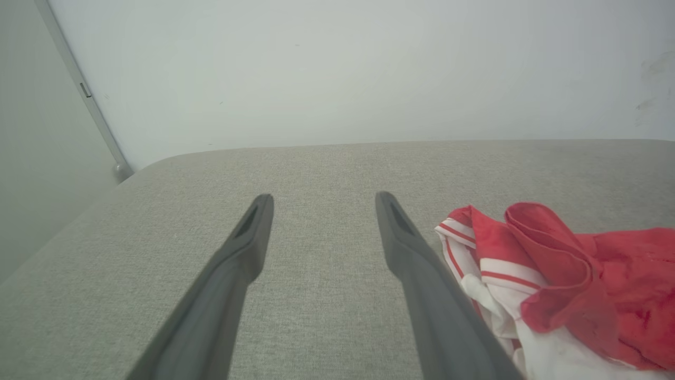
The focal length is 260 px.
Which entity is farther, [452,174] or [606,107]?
[606,107]

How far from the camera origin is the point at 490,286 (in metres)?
0.179

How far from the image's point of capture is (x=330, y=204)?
0.313 m

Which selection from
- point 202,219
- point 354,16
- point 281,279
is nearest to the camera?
point 281,279

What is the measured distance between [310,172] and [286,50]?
0.349 metres

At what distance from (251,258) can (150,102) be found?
776 mm

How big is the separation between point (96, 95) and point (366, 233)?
82.4 centimetres

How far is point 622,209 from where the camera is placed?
0.277m

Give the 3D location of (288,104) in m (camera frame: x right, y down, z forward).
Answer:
(-0.123, -0.190, 0.643)

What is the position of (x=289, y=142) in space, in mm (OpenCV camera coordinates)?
(-129, -101, 695)

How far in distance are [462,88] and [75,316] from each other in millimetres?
740

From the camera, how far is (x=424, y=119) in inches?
25.44

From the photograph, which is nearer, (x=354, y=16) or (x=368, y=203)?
(x=368, y=203)

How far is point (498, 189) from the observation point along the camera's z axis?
319mm

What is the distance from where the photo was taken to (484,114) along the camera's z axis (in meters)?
0.633

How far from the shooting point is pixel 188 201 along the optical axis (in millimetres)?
339

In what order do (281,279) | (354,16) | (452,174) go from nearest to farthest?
1. (281,279)
2. (452,174)
3. (354,16)

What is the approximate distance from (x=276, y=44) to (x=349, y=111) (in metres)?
0.226

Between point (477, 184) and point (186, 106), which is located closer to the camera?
point (477, 184)

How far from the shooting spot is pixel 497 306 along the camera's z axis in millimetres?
175

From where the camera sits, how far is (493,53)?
1.850ft

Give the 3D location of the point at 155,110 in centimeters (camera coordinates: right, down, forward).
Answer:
(-48.6, -18.4, 66.9)

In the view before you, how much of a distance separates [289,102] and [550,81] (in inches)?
24.65
